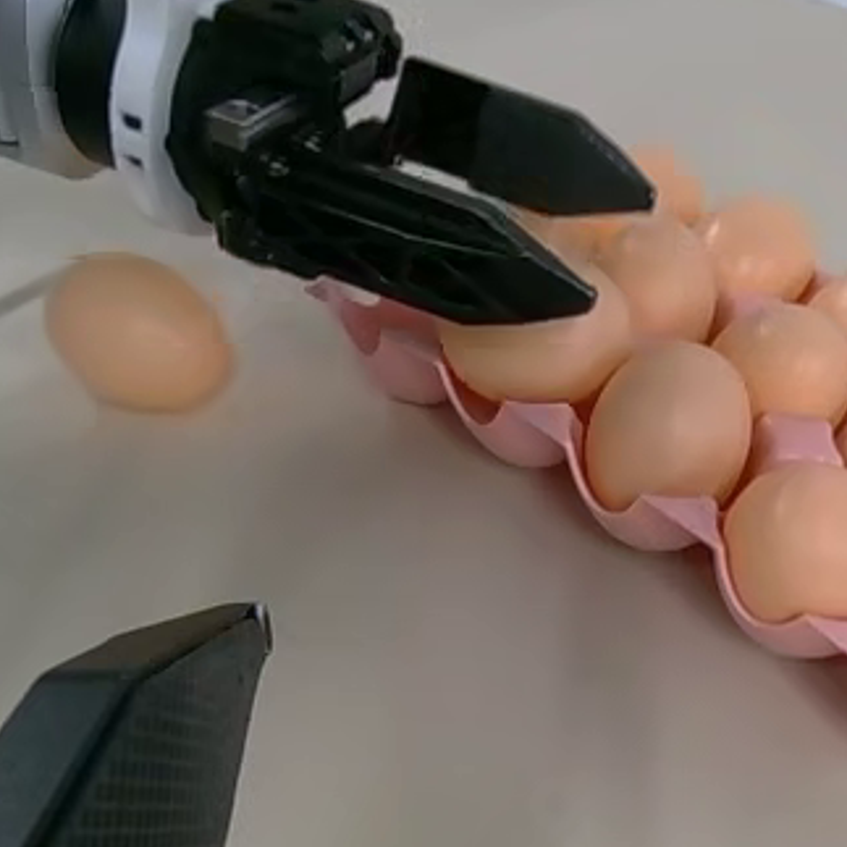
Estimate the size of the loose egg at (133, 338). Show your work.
True size ≈ 4.1 cm
Opposite edges: (84, 388), (188, 284)
Size in the image = √((188 − 84)² + (388 − 284)²) = 147 px
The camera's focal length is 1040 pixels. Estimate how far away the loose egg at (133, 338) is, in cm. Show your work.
Distance = focal length × true size ÷ size in the image = 1040 × 4.1 ÷ 147 = 29.0 cm
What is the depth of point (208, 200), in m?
0.224
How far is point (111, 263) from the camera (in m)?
0.281
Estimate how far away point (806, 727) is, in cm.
24.5
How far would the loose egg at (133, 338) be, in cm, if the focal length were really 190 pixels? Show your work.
Distance = focal length × true size ÷ size in the image = 190 × 4.1 ÷ 147 = 5.3 cm
